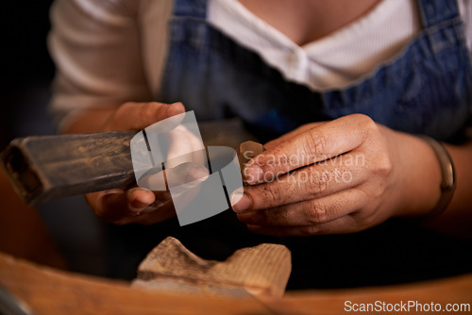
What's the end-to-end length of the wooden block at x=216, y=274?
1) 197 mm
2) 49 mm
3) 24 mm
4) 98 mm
4) 98 mm
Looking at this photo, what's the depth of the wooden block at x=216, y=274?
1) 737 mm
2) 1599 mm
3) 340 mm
3) 340 mm
